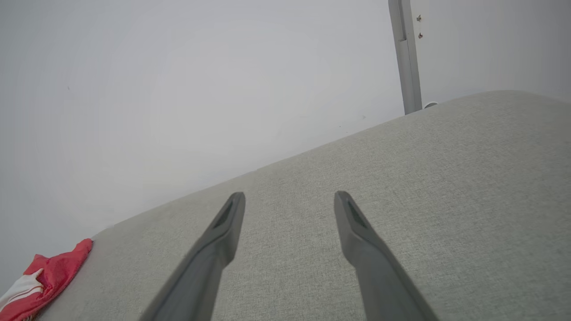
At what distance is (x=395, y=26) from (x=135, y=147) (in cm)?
76.2

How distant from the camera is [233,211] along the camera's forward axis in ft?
0.301

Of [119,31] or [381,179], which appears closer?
[381,179]

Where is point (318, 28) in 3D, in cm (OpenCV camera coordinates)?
(7.3, -27.8, 46.9)

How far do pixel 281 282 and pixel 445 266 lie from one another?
0.496ft

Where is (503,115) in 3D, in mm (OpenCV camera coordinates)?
(307, -61, 298)

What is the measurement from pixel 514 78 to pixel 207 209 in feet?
2.779

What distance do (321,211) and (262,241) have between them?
0.084 m

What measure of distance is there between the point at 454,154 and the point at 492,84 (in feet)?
1.700

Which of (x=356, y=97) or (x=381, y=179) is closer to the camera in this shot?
(x=381, y=179)

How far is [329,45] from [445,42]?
31.0cm

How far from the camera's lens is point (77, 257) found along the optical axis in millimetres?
439

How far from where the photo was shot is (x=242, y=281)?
0.809 ft

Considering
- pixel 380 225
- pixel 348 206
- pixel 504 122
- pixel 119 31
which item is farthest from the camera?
pixel 119 31

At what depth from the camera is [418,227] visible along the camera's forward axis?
0.705 ft

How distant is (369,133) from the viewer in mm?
395

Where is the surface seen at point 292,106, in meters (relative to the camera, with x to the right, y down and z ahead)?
(0.020, -0.132, 0.563)

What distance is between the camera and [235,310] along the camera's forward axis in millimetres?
224

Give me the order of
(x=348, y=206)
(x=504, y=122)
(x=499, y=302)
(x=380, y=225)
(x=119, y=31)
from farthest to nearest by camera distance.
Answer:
1. (x=119, y=31)
2. (x=504, y=122)
3. (x=380, y=225)
4. (x=499, y=302)
5. (x=348, y=206)

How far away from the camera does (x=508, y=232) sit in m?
0.178

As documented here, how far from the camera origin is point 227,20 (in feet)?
1.519

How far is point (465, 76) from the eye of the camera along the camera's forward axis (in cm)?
57.9
